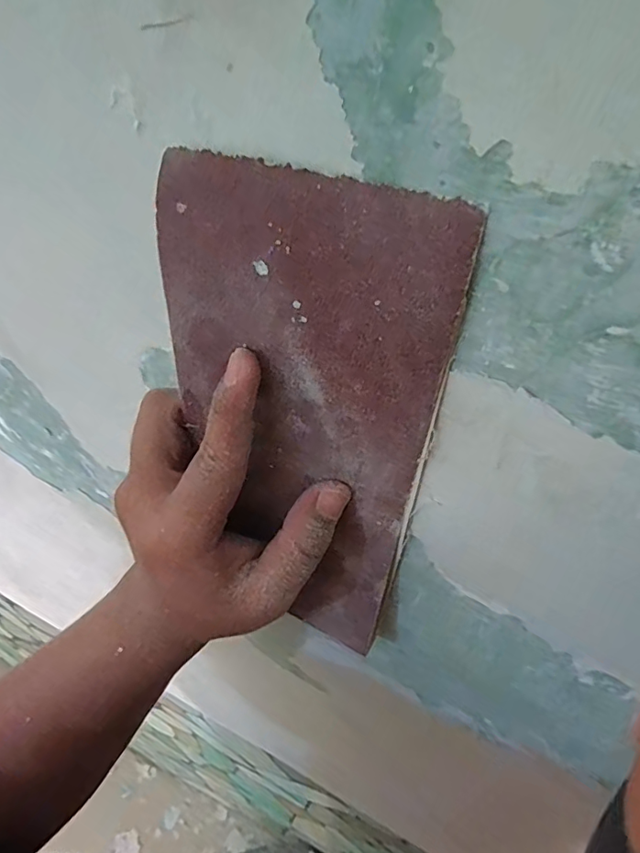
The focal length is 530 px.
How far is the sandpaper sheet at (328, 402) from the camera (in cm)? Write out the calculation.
Opposite edges: (357, 180), (360, 655)
Physical span ≈ 19.8 cm
Span in the image = sqrt((360 - 357)^2 + (655 - 180)^2) = 475 px
Depth = focal length * physical span / span in the image = 530 * 19.8 / 475 = 22.1 cm
